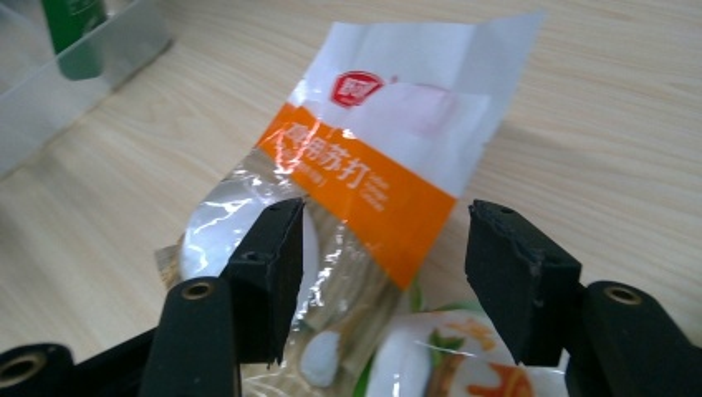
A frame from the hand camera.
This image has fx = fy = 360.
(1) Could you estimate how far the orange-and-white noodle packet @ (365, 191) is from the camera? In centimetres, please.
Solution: 16.2 cm, roughly.
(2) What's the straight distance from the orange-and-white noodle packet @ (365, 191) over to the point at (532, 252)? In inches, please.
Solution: About 3.8 in.
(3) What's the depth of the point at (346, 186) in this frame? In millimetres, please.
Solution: Estimated at 169 mm.
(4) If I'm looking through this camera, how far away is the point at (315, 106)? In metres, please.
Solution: Estimated at 0.209 m.
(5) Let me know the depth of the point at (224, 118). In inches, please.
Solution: Depth: 11.3 in.
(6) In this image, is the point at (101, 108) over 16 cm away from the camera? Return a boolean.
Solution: true
